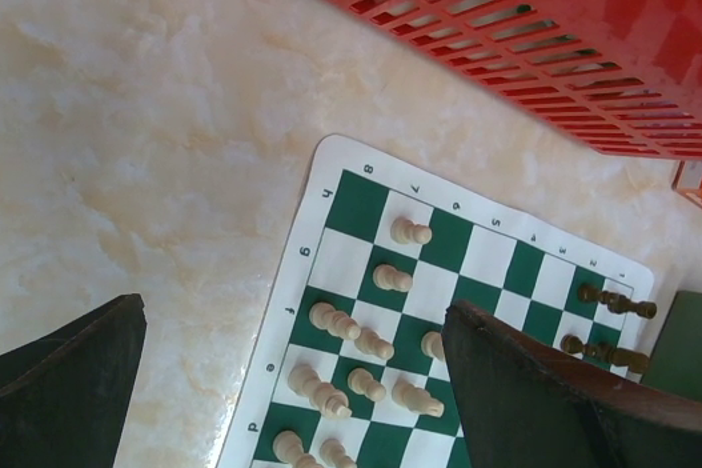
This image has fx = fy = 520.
Input: Should the gripper move to the right or to the left in order to line up with the red basket at (577, 22)?
Options: right | left
Output: right
Input: If the camera stays put, does the board at (494, 258) need to go right or left to end up horizontally centred?
Options: right | left
Output: left
Input: Would carrying the red basket at (577, 22) to the board at (494, 258) move it farther from the camera or closer to the camera?
Options: closer | farther
Output: farther
Input: For reaching the board at (494, 258), does the red basket at (577, 22) go up or down in the picture?
Options: down | up
Output: down
